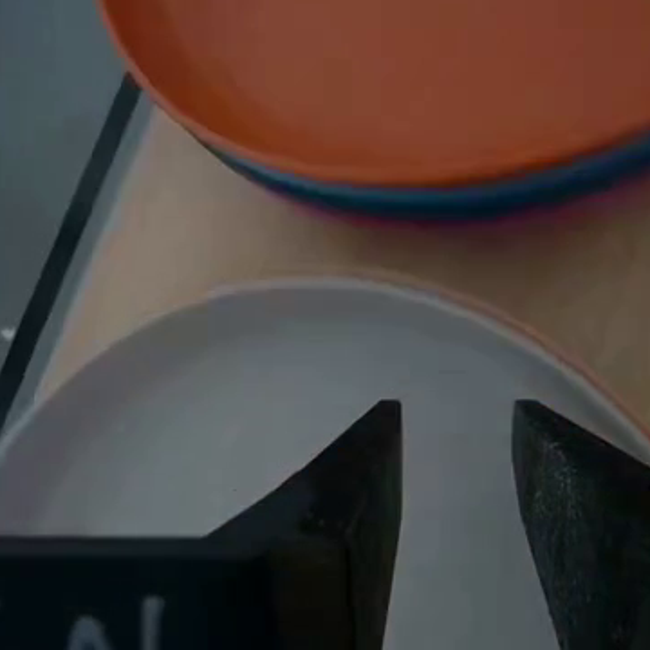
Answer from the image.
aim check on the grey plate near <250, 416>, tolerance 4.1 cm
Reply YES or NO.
NO
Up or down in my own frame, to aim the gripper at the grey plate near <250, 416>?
down
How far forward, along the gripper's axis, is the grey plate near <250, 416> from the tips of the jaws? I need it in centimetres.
6.2
